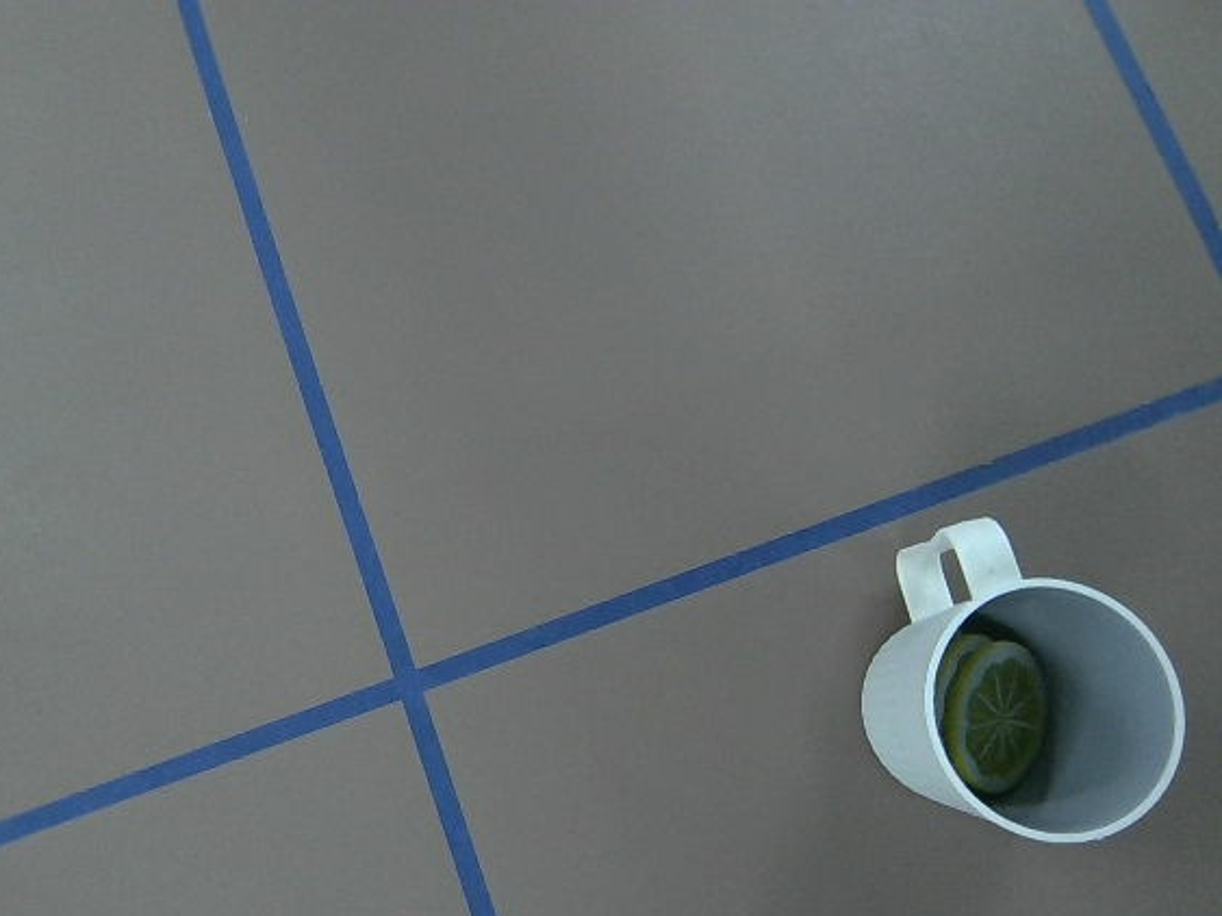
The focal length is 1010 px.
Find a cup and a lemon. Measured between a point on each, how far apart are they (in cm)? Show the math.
Cup: at (1103, 769), depth ~ 36.9 cm
Lemon: at (997, 693), depth ~ 39.6 cm
Difference in the image plane ~ 3.6 cm
Depth difference = 39.6 - 36.9 = 2.7 cm
Straight-line distance = sqrt(difference in the image plane**2 + depth difference**2) = sqrt(3.6**2 + 2.7**2) = 4.5 cm
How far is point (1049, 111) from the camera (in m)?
0.46
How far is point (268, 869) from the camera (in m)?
0.43
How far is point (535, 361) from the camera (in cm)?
45.9
